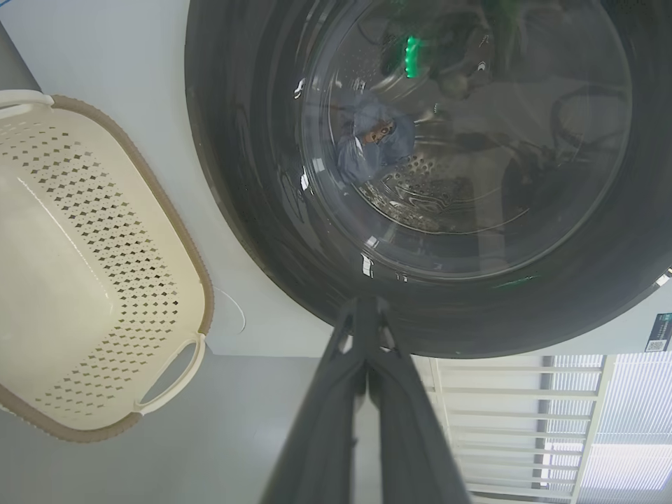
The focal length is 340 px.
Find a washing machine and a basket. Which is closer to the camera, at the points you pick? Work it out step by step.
Washing machine: pixel (517, 165), depth ≈ 33.3 cm
Basket: pixel (72, 296), depth ≈ 39.9 cm
Compare the depths: 33.3 < 39.9
Answer: washing machine
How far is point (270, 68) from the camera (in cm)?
27.8
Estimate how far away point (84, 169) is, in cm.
35.0
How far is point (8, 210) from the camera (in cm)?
34.2
